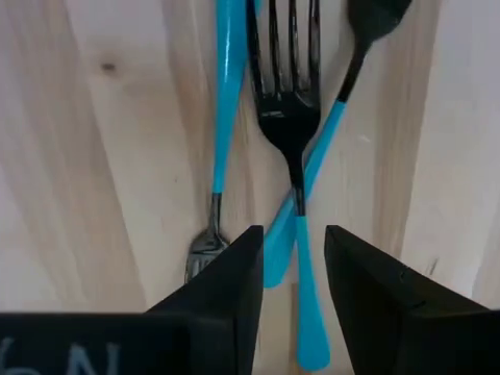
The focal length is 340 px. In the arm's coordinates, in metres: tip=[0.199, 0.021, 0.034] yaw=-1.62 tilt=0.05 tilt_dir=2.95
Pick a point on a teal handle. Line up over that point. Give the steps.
Teal handle: pixel (279, 235)
Spot straight below the gripper: (294, 187)
Offset right in the picture ≈ -0.007 m
Offset up in the picture ≈ -0.025 m
Picture right, in the arm's axes = (cos(yaw), sin(yaw)) = (cos(-1.62), sin(-1.62)) = (-0.049, -0.999)
Picture up, in the arm's axes = (-sin(yaw), cos(yaw)) = (0.999, -0.049)
Move = offset right × picture right + offset up × picture up = -0.007 × (-0.049, -0.999) + (-0.025) × (0.999, -0.049) = (-0.025, 0.008) m
Goal = tip + move = (0.199, 0.021) + (-0.025, 0.008) = (0.174, 0.029) m
Distance to move = √((-0.025)² + 0.008²) = 0.026 m
Already lined up (within 0.02 m)? 0.026 ≥ 0.02, so no
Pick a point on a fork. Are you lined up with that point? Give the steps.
Fork: pixel (286, 105)
Spot straight below the gripper: (294, 187)
Offset right in the picture ≈ -0.005 m
Offset up in the picture ≈ 0.036 m
Picture right, in the arm's axes = (cos(yaw), sin(yaw)) = (cos(-1.62), sin(-1.62)) = (-0.049, -0.999)
Picture up, in the arm's axes = (-sin(yaw), cos(yaw)) = (0.999, -0.049)
Move = offset right × picture right + offset up × picture up = -0.005 × (-0.049, -0.999) + 0.036 × (0.999, -0.049) = (0.036, 0.003) m
Goal = tip + move = (0.199, 0.021) + (0.036, 0.003) = (0.235, 0.024) m
Distance to move = √(0.036² + 0.003²) = 0.036 m
Lined up (within 0.02 m)? 0.036 ≥ 0.02, so no
